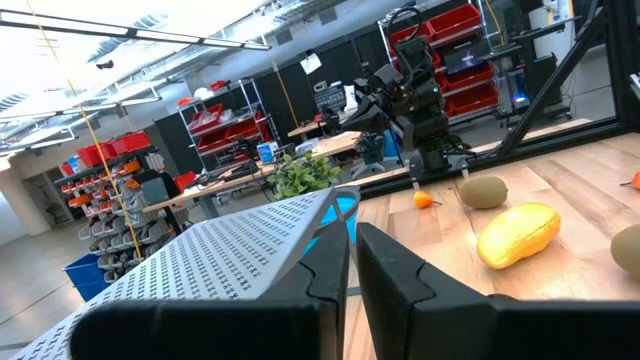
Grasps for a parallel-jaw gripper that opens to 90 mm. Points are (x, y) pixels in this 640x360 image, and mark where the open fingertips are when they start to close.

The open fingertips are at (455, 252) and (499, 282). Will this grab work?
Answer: No

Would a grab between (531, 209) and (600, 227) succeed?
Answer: No

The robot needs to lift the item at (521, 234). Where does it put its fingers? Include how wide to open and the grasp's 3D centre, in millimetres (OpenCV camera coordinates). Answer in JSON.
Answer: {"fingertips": [[474, 244], [531, 263]], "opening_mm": 80, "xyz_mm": [217, 85, 393]}

